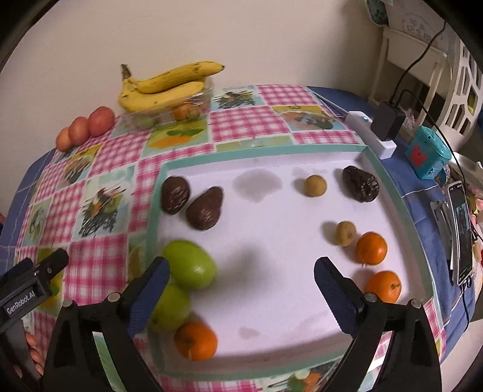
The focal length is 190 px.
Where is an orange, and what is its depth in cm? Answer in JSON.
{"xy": [196, 339], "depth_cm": 10.7}
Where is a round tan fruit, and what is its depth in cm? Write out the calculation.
Location: (315, 185)
Endpoints: (315, 174), (315, 197)
Apparent size = 197 - 174 = 23 px
Physical size: about 2.5 cm
Depth = focal length * physical size / apparent size = 190 * 2.5 / 23 = 20.7 cm
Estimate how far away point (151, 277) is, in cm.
8.1
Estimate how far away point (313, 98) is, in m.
0.350
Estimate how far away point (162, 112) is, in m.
0.274
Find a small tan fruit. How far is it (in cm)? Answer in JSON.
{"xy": [346, 233], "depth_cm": 15.5}
